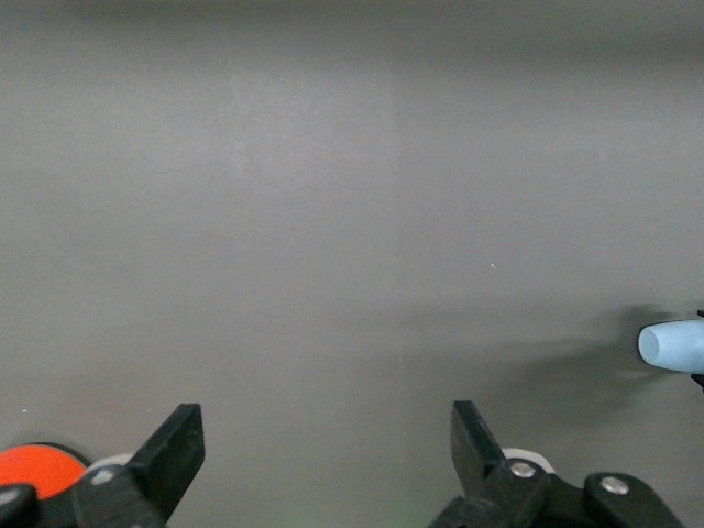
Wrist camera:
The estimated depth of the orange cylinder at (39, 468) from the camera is 60.1 cm.
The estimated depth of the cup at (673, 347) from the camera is 57.0 cm.
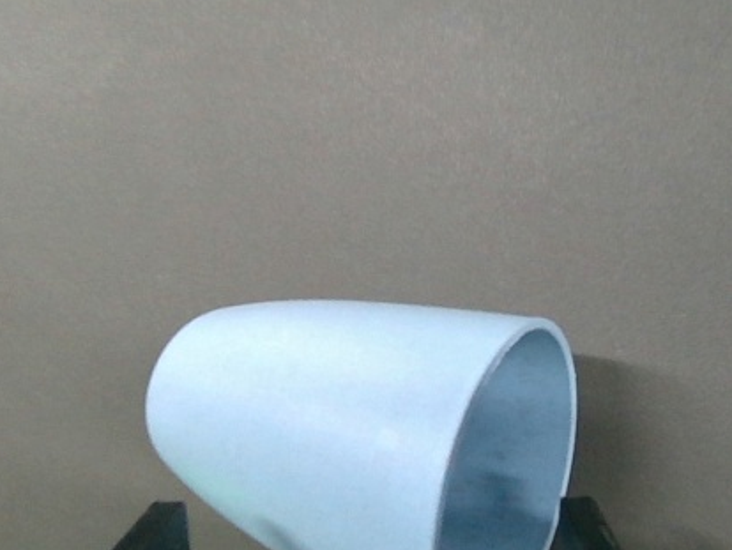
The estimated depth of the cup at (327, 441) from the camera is 14.7 cm.
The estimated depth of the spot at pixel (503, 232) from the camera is 20.4 cm.
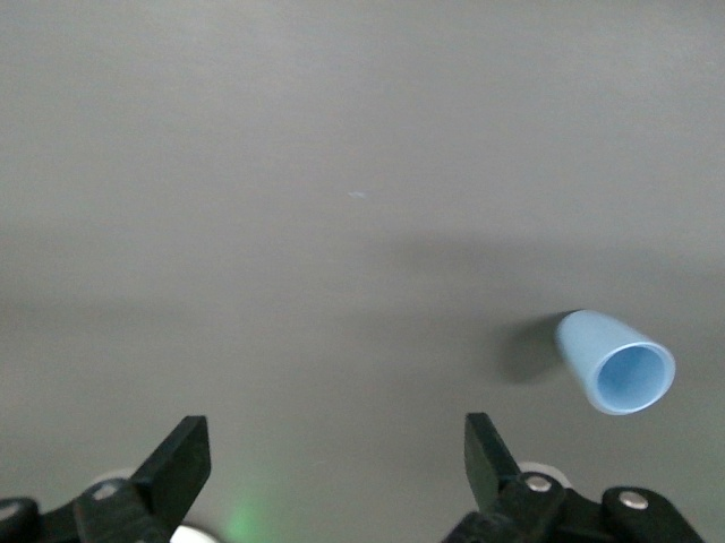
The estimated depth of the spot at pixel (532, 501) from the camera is 9.9 cm.
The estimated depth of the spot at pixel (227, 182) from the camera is 44.5 cm.
